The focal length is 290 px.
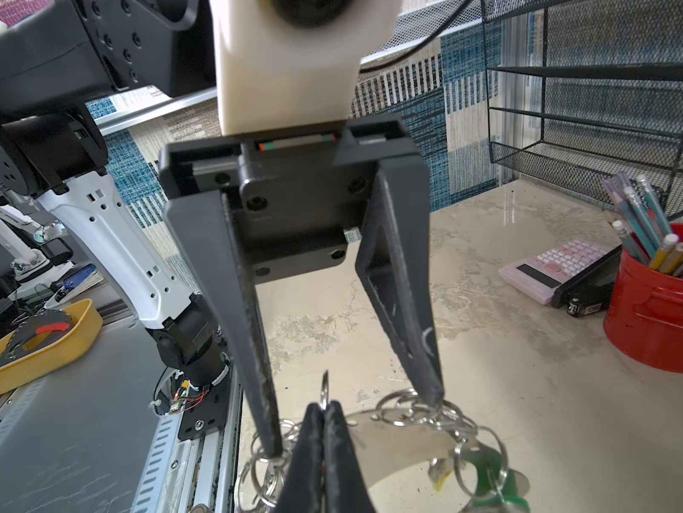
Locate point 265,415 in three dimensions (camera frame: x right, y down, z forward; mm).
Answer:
(-22, 44, 83)

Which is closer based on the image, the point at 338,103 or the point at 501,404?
the point at 338,103

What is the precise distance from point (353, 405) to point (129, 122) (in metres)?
0.631

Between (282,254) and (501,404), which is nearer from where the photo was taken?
(282,254)

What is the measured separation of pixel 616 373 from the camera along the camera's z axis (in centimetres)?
34.0

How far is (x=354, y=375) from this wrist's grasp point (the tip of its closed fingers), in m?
0.347

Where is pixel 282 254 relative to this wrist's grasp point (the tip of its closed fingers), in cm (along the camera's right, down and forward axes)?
(-2.2, -5.0, 4.6)

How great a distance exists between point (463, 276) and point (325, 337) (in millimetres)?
261

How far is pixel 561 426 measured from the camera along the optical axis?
12.35 inches

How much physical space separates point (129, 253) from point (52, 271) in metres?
1.056

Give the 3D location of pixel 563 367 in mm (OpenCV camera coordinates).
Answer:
(260, 122, 358)

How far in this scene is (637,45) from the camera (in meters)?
0.467

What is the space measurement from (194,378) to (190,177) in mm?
433

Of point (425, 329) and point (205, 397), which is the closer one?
point (425, 329)

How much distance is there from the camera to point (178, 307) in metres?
0.399

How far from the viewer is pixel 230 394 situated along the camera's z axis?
44.8cm

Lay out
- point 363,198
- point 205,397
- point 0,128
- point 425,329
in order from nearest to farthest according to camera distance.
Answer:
point 425,329
point 363,198
point 0,128
point 205,397

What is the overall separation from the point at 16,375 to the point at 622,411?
40.52 inches

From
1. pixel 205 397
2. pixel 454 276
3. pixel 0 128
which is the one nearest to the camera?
pixel 0 128

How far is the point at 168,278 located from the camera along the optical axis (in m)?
0.388

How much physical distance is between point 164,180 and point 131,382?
1.936ft

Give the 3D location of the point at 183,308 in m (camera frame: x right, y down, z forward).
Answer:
(-0.232, 0.071, 0.406)

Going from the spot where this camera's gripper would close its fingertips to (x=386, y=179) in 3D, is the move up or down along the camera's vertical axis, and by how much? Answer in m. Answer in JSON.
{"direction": "up", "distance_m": 0.076}

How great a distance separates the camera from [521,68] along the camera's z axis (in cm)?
52.2

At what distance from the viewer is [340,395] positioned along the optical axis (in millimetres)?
404

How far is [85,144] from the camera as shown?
30.6cm

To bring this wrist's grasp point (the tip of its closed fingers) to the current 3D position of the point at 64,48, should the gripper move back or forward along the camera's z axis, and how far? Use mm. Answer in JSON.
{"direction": "forward", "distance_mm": 90}
